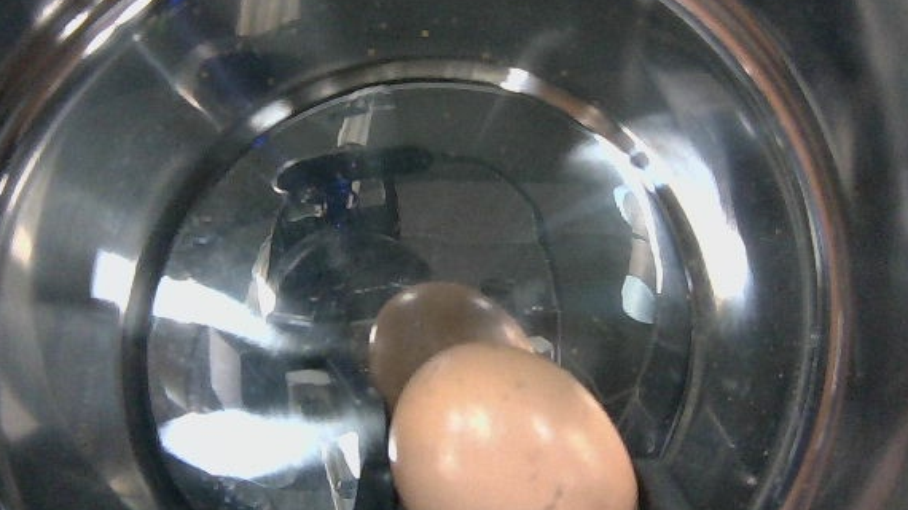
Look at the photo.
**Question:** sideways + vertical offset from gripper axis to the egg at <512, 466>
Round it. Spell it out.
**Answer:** Left by zero centimetres; up by three centimetres

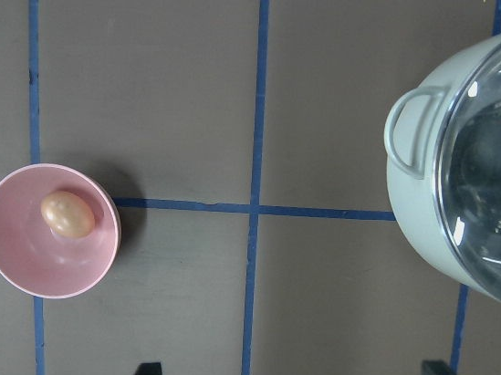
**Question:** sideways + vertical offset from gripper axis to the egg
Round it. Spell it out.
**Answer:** Left by twenty-one centimetres; up by four centimetres

